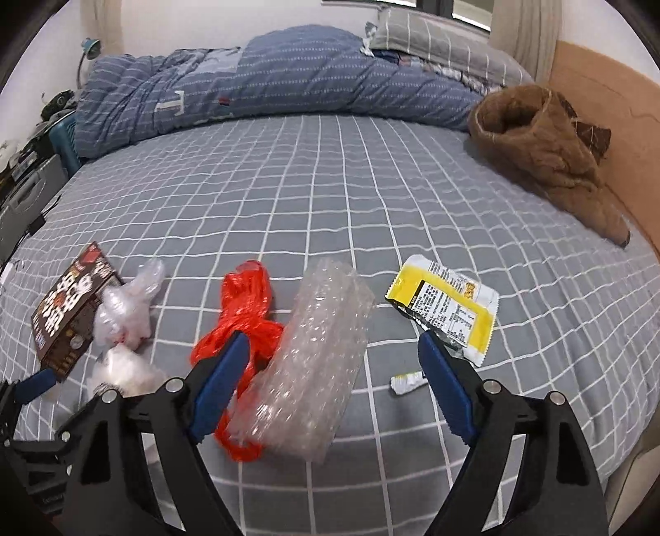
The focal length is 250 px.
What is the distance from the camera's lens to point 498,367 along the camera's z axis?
187mm

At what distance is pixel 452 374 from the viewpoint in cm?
7.9

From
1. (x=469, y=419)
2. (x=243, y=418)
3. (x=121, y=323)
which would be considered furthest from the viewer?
(x=121, y=323)

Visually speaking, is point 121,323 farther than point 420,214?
No

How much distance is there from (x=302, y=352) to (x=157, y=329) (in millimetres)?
167

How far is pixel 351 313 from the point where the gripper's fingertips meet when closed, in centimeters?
4.8

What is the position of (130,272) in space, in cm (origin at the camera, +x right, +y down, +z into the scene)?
(-26.0, 0.5, 24.3)

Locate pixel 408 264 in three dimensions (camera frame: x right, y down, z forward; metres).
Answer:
(0.072, -0.005, 0.244)

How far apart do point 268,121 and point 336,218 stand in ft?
1.70

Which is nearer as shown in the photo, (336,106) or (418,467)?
(418,467)

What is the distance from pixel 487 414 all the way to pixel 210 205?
39.4 centimetres

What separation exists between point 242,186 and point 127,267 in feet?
0.72

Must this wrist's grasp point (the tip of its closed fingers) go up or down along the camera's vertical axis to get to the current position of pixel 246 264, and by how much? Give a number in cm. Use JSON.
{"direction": "up", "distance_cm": 4.1}

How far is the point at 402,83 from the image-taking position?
571mm

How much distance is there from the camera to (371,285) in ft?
0.80

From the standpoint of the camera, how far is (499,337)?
207 millimetres

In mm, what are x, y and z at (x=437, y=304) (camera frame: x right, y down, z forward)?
(91, 32, 214)

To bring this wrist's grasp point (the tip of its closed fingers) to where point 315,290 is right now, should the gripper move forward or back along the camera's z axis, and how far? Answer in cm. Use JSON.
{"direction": "forward", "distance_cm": 4.4}

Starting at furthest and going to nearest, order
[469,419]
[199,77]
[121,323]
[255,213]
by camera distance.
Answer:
[199,77] → [255,213] → [121,323] → [469,419]

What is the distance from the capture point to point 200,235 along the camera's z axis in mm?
291

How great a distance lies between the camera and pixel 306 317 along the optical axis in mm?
160

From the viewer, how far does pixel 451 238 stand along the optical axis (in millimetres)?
296

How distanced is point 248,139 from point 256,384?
22.88 inches

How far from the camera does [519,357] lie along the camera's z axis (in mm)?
191

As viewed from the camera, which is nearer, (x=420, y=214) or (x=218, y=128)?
(x=420, y=214)

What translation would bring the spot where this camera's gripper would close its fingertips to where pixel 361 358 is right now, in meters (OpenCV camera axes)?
(0.017, 0.030, 0.050)

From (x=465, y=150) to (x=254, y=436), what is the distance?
0.70 meters
